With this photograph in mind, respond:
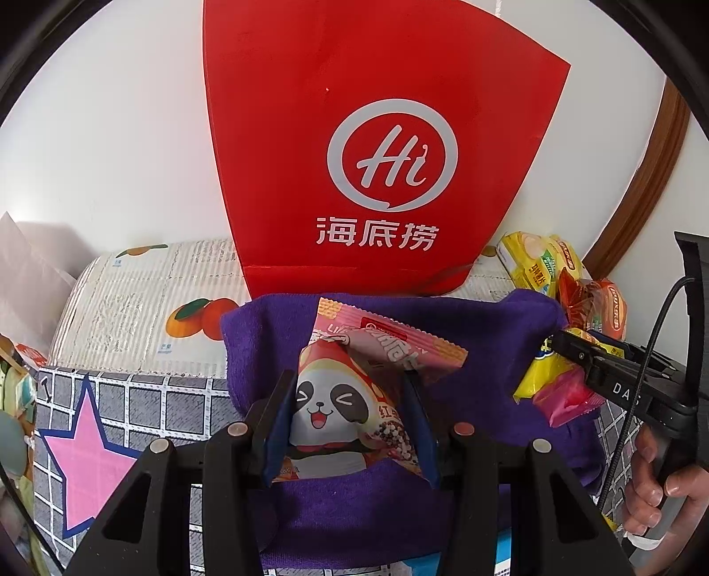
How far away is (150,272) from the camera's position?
0.266m

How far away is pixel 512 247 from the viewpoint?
0.320 m

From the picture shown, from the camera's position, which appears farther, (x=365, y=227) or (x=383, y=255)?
(x=383, y=255)

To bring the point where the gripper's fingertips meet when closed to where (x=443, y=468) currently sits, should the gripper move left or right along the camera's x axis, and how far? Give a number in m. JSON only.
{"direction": "right", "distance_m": 0.026}

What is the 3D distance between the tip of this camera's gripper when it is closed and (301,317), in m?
0.106

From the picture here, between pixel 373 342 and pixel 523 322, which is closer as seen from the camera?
pixel 373 342

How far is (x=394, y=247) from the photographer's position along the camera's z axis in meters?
0.217

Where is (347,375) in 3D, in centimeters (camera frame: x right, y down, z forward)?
(-0.1, 2.5, 9.6)

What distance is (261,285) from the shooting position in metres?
0.240

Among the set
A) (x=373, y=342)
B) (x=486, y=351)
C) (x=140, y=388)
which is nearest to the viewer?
(x=373, y=342)

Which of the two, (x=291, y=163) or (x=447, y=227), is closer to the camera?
(x=291, y=163)

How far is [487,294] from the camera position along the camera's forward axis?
0.312 metres

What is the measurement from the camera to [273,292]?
248mm

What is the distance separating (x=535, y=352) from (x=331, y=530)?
0.880 ft

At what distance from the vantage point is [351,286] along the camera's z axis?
249 mm

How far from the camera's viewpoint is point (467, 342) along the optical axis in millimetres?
253

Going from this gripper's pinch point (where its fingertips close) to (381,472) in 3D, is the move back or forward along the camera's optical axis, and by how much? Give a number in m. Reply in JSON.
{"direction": "forward", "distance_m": 0.049}

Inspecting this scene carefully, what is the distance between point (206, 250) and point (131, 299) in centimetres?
11.3

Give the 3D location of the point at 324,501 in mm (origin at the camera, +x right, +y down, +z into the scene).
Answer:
(-18, 142, 162)

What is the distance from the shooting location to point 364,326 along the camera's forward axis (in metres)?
0.111

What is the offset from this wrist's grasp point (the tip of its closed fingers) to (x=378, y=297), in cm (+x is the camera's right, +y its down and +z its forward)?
(2.5, -4.3, 10.5)

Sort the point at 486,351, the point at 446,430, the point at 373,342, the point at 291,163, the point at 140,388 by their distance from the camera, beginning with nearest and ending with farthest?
the point at 446,430 < the point at 373,342 < the point at 291,163 < the point at 140,388 < the point at 486,351

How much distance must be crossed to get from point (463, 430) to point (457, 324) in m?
0.192

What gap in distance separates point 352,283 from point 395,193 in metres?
0.098

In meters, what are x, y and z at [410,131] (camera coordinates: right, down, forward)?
(0.036, -0.104, 0.133)

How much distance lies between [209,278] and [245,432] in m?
0.250

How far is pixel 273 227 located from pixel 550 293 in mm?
323
